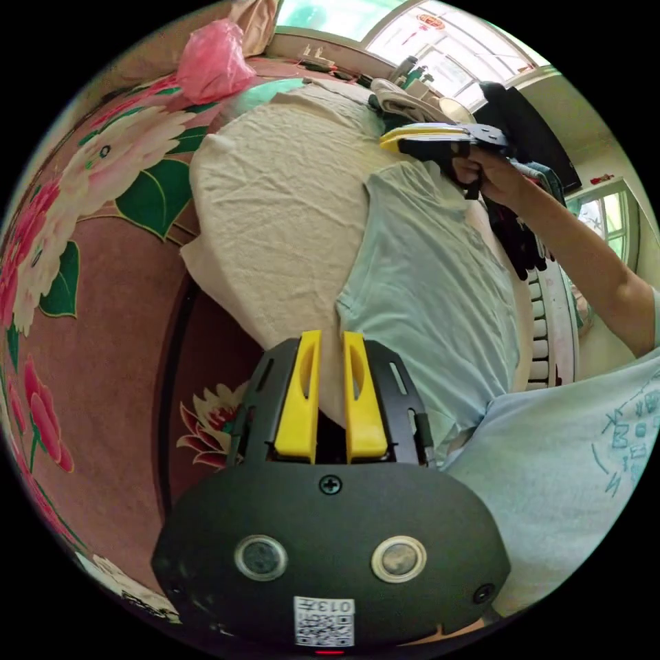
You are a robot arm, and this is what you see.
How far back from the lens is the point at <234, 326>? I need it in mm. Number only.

223

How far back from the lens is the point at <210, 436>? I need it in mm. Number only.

195

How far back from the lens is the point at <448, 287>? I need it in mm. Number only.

274

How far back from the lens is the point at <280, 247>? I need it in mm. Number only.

178

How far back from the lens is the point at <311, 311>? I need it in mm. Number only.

185

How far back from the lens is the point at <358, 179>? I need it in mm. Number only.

234

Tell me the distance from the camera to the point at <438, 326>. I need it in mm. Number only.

252

